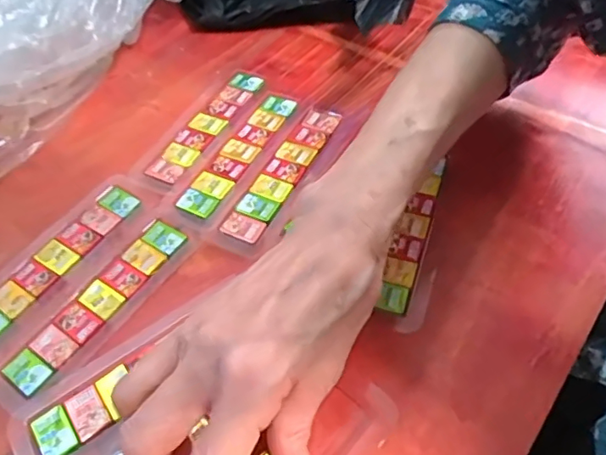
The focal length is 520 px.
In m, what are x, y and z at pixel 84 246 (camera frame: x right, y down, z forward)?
(-0.135, 0.012, 0.327)

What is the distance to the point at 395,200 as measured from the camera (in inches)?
9.36

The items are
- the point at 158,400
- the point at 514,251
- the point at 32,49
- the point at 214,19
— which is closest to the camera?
the point at 158,400

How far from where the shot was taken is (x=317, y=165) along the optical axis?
1.142ft

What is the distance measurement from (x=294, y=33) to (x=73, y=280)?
27.6 cm

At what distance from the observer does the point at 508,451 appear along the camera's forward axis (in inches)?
9.30

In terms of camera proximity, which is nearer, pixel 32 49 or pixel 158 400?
pixel 158 400

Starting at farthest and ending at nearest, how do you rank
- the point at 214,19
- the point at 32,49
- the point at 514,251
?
the point at 214,19 > the point at 32,49 > the point at 514,251

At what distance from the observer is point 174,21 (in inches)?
19.35

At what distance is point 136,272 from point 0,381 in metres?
0.088

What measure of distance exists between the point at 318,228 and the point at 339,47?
0.833ft

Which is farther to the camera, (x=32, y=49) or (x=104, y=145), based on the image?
(x=104, y=145)

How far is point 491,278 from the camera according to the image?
11.48 inches

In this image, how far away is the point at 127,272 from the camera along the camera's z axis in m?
0.310

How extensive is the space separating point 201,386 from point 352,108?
25.2 cm

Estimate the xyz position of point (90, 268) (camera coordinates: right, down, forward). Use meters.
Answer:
(-0.128, 0.025, 0.317)

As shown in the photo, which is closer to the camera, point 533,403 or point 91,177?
point 533,403

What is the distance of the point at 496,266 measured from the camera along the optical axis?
11.66 inches

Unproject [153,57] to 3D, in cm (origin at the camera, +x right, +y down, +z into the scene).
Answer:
(-13.1, -14.9, 46.1)

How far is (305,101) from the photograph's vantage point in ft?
1.298

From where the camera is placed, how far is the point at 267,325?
0.664 feet

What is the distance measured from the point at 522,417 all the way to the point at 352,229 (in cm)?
12.1

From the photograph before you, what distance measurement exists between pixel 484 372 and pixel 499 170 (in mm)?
139
